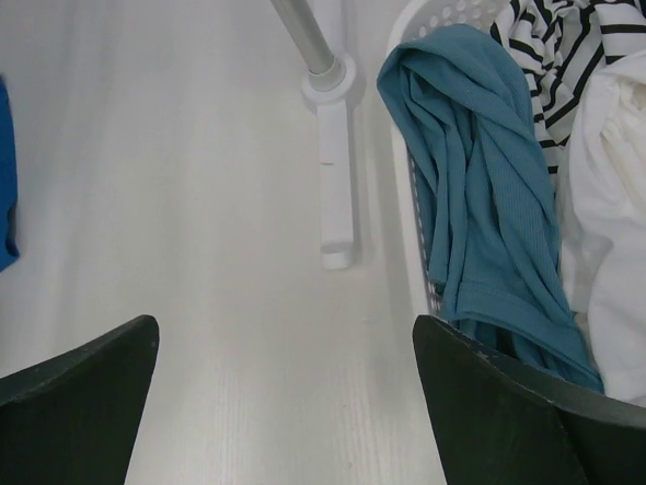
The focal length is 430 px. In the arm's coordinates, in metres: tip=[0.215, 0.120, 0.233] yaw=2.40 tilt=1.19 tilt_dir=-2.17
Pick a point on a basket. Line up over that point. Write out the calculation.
Basket: pixel (408, 30)
Going straight down, the gripper lands at: (378, 366)
Offset right in the picture ≈ 0.051 m
Offset up in the picture ≈ 0.243 m
Picture right, in the arm's axes = (cos(yaw), sin(yaw)) = (cos(2.40), sin(2.40)) = (-0.737, 0.675)
Picture up, in the arm's axes = (-sin(yaw), cos(yaw)) = (-0.675, -0.737)
Move = offset right * picture right + offset up * picture up = 0.051 * (-0.737, 0.675) + 0.243 * (-0.675, -0.737) = (-0.202, -0.145) m
Goal = tip + move = (0.215, 0.120) + (-0.202, -0.145) = (0.013, -0.025) m
Distance to move = sqrt((-0.202)^2 + (-0.145)^2) = 0.249 m
Lined up to begin with (within 0.02 m)? 0.249 >= 0.02, so no
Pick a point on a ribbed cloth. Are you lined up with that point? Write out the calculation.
Ribbed cloth: pixel (452, 88)
Going straight down, the gripper lands at: (378, 366)
Offset right in the picture ≈ 0.075 m
Offset up in the picture ≈ 0.167 m
Picture right, in the arm's axes = (cos(yaw), sin(yaw)) = (cos(2.40), sin(2.40)) = (-0.737, 0.675)
Picture up, in the arm's axes = (-sin(yaw), cos(yaw)) = (-0.675, -0.737)
Move = offset right * picture right + offset up * picture up = 0.075 * (-0.737, 0.675) + 0.167 * (-0.675, -0.737) = (-0.168, -0.072) m
Goal = tip + move = (0.215, 0.120) + (-0.168, -0.072) = (0.047, 0.048) m
Distance to move = sqrt((-0.168)^2 + (-0.072)^2) = 0.183 m
Lined up (within 0.02 m)? 0.183 >= 0.02, so no
